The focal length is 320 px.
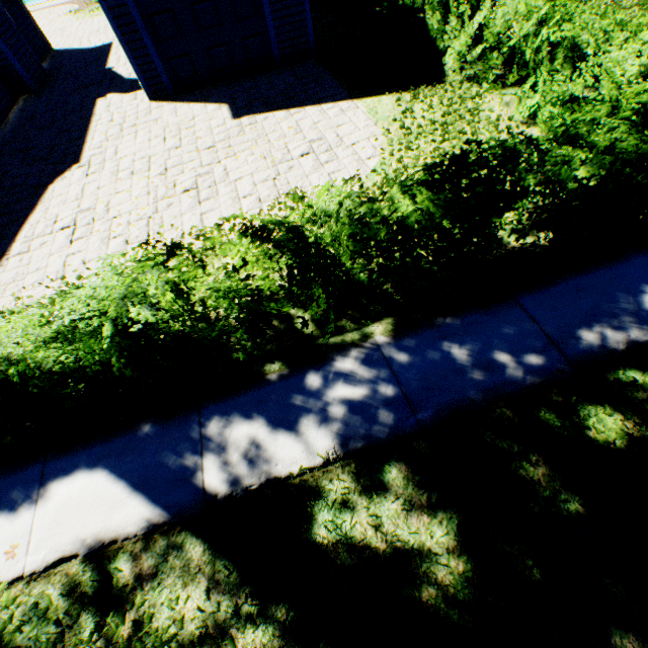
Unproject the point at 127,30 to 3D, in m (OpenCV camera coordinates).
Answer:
(-5.12, -7.63, 8.43)

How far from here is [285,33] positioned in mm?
9422

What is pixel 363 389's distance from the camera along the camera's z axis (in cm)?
359

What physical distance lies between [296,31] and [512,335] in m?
10.8

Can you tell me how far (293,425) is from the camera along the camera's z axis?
3.47 m

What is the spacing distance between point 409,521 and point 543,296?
3036 mm

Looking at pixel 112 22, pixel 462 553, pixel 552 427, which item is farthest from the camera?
pixel 112 22

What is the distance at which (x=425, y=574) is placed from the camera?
8.62 feet

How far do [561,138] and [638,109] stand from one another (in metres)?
0.83

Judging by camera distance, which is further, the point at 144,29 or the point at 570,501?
the point at 144,29

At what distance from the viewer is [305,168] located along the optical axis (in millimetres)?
6457

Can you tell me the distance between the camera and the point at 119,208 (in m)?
6.58

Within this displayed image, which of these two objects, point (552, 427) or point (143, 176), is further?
point (143, 176)

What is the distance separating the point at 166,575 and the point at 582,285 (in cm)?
541

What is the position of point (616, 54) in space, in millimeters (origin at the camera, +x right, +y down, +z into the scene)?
(4142, -3826, 4594)

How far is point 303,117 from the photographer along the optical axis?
7.71 m

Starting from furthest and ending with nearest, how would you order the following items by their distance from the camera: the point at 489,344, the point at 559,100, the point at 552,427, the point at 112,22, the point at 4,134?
the point at 4,134 > the point at 112,22 > the point at 559,100 > the point at 489,344 > the point at 552,427

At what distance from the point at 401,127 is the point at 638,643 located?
7.79m

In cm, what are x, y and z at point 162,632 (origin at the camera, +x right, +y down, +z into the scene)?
(-132, 251, 264)

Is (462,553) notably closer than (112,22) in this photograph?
Yes

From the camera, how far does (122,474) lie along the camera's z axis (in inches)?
135

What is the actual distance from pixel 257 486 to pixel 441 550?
173cm

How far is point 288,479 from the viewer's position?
318 cm
